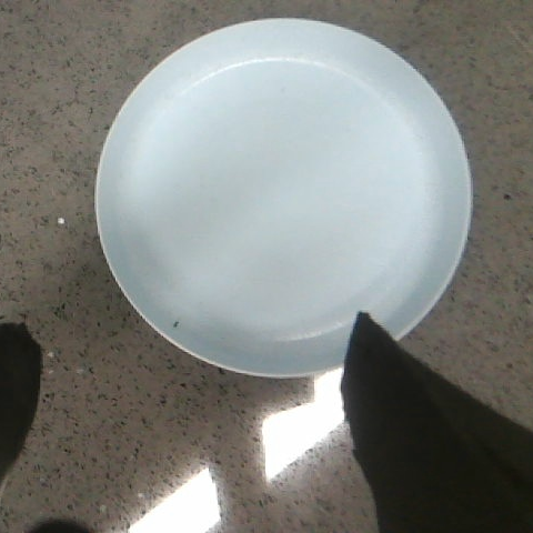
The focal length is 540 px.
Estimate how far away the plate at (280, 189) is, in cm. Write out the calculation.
Physical size ≈ 18.4 cm
Opposite edges: (112, 272), (452, 118)
Size in pixels = √((452 − 112)² + (272 − 118)²) = 373 px
Depth = focal length × physical size ÷ size in pixels = 540 × 18.4 ÷ 373 = 26.6 cm
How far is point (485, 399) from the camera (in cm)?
26.8
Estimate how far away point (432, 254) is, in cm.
27.0
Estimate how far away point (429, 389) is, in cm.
8.4
